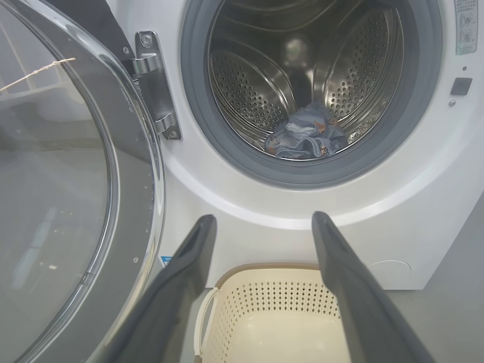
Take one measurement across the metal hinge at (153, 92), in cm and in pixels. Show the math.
Real span ~ 13.3 cm
Opposite edges: (139, 32), (163, 135)
Span in the image = sqrt((163 - 139)**2 + (135 - 32)**2) = 106 px
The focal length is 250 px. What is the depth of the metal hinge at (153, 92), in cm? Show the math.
Depth = focal length * real span / span in the image = 250 * 13.3 / 106 = 31.4 cm
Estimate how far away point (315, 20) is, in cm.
53.5
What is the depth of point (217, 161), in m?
0.41
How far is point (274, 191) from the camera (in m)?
0.43
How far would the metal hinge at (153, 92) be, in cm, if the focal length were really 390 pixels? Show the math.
Depth = focal length * real span / span in the image = 390 * 13.3 / 106 = 48.9 cm
